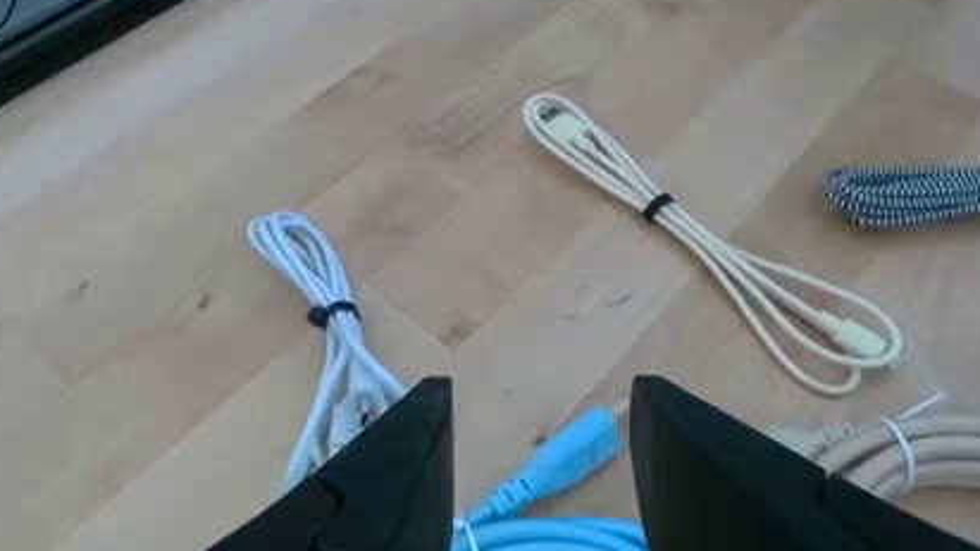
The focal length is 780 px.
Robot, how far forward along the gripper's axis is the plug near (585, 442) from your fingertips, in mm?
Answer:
The axial distance from the jaws to the plug near (585, 442) is 112 millimetres.
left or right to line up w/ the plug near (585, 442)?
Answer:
Measured against the claw, the plug near (585, 442) lies right.
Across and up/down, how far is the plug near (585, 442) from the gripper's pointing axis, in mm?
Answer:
To line the gripper up with the plug near (585, 442) in its own frame, it should move 26 millimetres to the right and 78 millimetres down.
